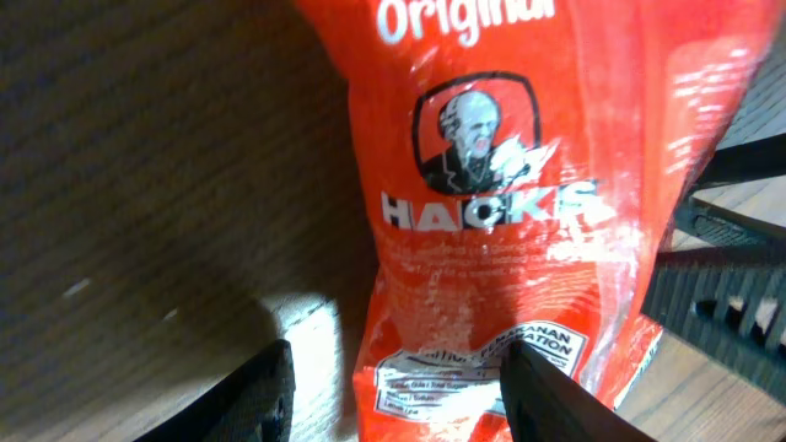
How far away does the red snack bag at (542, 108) sit from the point where this was shot, in centimeters?

about 6.6 centimeters

Lining up with the red snack bag — what's the left/right and up/down move for the gripper, in centimeters?

right by 2.5 centimeters; up by 6.0 centimeters

